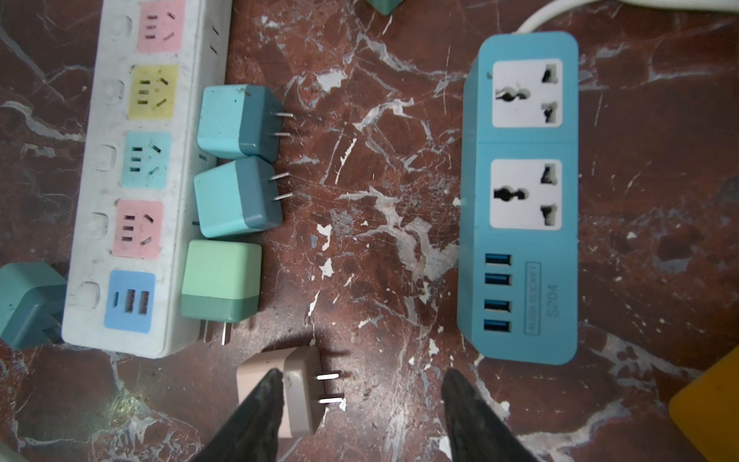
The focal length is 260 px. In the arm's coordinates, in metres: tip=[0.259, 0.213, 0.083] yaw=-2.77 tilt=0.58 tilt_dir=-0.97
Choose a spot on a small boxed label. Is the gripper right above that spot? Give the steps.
Small boxed label: pixel (532, 297)
Spot straight below the gripper: (379, 329)
Error right in the image ≈ 0.079 m
Error up in the image ≈ 0.024 m
Image right, in the arm's axes = (cos(yaw), sin(yaw)) = (cos(-2.77), sin(-2.77)) = (-0.932, -0.363)
Image up, in the arm's axes = (-sin(yaw), cos(yaw)) = (0.363, -0.932)
Move = error right * image right + error up * image up = 0.079 * (-0.932, -0.363) + 0.024 * (0.363, -0.932) = (-0.065, -0.051) m
Target = tip + move = (0.259, 0.213) + (-0.065, -0.051) = (0.194, 0.162) m
Distance to move = sqrt((-0.065)^2 + (-0.051)^2) = 0.083 m
Lined up (within 0.02 m)? 0.083 >= 0.02, so no
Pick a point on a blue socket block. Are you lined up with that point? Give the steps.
Blue socket block: pixel (517, 148)
Spot straight below the gripper: (379, 329)
Error right in the image ≈ 0.075 m
Error up in the image ≈ 0.096 m
Image right, in the arm's axes = (cos(yaw), sin(yaw)) = (cos(-2.77), sin(-2.77)) = (-0.932, -0.363)
Image up, in the arm's axes = (-sin(yaw), cos(yaw)) = (0.363, -0.932)
Move = error right * image right + error up * image up = 0.075 * (-0.932, -0.363) + 0.096 * (0.363, -0.932) = (-0.035, -0.117) m
Target = tip + move = (0.259, 0.213) + (-0.035, -0.117) = (0.224, 0.096) m
Distance to move = sqrt((-0.035)^2 + (-0.117)^2) = 0.122 m
Lined up (within 0.02 m)? 0.122 >= 0.02, so no
